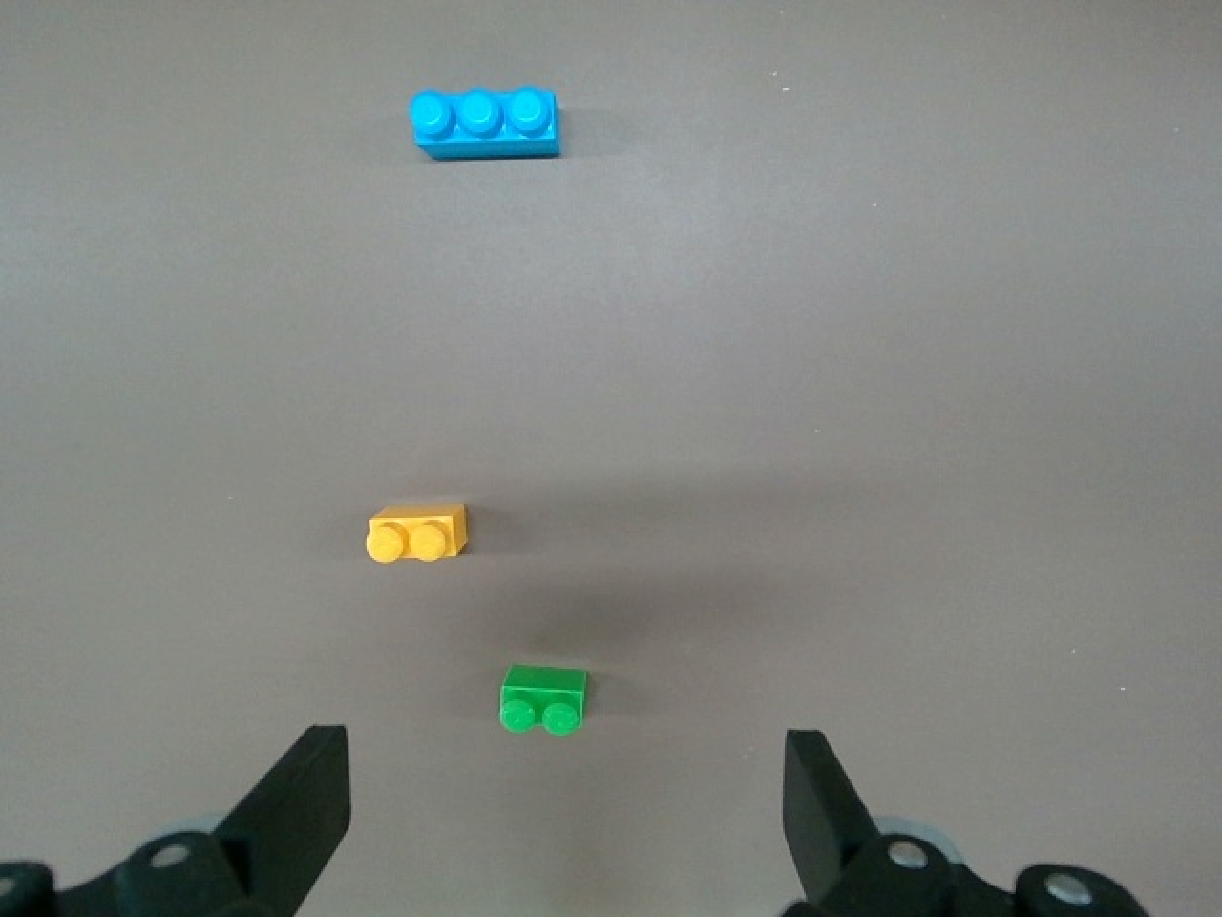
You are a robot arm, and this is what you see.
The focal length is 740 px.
1. With the gripper fingers opening to 4 in, is the green brick at (541, 696) too wide to fit between them?
no
2. Based on the image, is the blue three-stud brick at (468, 125) more than 0.8 in across?
yes
3. In the displayed image, does the whole yellow block at (405, 533) lie down or up relative to the green brick at (541, 696)?
up
